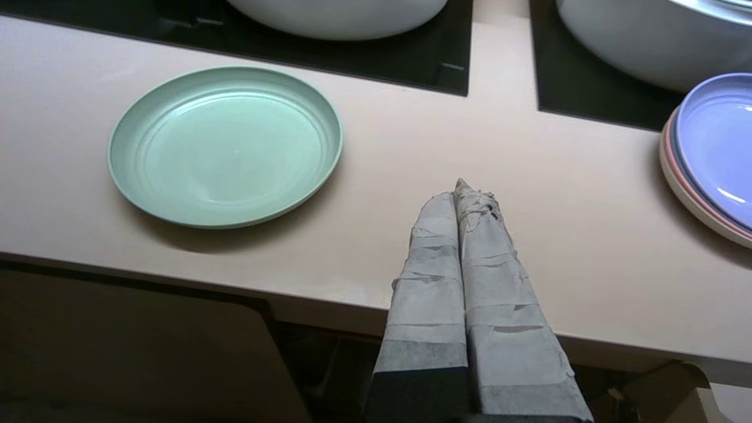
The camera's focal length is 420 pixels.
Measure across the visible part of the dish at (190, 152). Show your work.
True size: about 19.2 cm
Edges: (107, 162), (343, 134)
Size in pixels = sqrt((343 - 107)^2 + (162 - 134)^2) = 238 px
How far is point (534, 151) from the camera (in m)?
0.442
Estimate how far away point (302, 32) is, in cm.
48.1
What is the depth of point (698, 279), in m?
0.381
